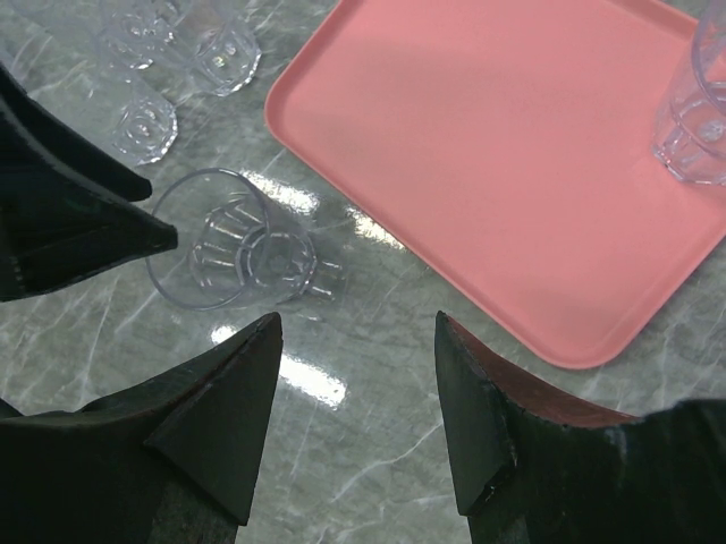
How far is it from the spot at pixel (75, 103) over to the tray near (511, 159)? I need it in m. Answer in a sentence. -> Between the spot at pixel (75, 103) and the tray near (511, 159), the distance is 0.404 meters.
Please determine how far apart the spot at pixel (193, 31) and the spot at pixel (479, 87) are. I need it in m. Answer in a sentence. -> Going straight from the spot at pixel (193, 31) to the spot at pixel (479, 87) covers 0.260 meters.
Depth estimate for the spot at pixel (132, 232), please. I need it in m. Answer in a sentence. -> From the lens, the spot at pixel (132, 232) is about 0.235 meters away.
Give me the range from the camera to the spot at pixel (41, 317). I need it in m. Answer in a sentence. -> Seen from the camera, the spot at pixel (41, 317) lies at a depth of 0.397 meters.
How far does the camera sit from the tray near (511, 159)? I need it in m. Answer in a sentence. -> The range from the camera to the tray near (511, 159) is 0.301 meters.
